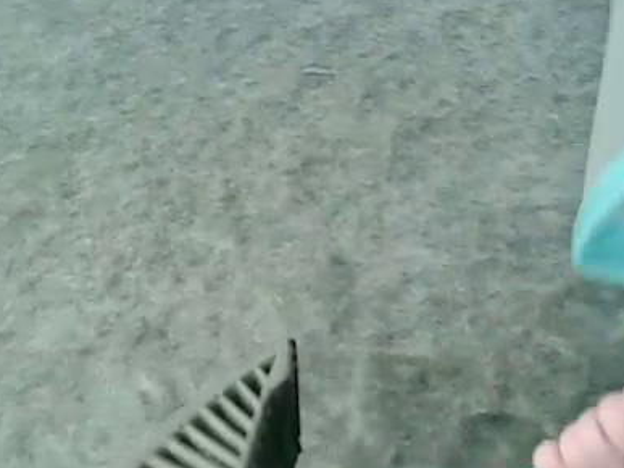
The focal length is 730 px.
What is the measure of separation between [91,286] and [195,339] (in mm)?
44

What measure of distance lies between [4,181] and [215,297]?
102mm

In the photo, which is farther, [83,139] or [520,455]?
[83,139]

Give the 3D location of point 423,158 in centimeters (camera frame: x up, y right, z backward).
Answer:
(2.4, 3.5, -22.6)

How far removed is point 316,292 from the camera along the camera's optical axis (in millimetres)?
214

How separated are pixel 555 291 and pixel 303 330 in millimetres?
72

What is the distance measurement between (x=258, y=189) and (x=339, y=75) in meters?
0.051

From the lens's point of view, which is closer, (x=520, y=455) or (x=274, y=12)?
(x=520, y=455)

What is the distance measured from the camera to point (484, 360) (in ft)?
0.625

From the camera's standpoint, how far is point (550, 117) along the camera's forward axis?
0.738ft

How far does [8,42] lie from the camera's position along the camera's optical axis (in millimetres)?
314

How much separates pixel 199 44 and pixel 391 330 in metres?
0.144

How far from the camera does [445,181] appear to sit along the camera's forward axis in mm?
220

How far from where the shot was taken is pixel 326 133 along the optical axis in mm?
241

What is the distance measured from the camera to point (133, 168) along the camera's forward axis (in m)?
0.261

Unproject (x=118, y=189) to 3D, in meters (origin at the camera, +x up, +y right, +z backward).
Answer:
(0.015, -0.066, -0.258)

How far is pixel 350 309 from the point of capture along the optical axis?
208mm

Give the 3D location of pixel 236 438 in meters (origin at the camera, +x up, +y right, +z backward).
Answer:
(-0.029, -0.011, -0.103)

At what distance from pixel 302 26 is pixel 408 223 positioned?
9.9 centimetres

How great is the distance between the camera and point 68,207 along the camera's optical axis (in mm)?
259
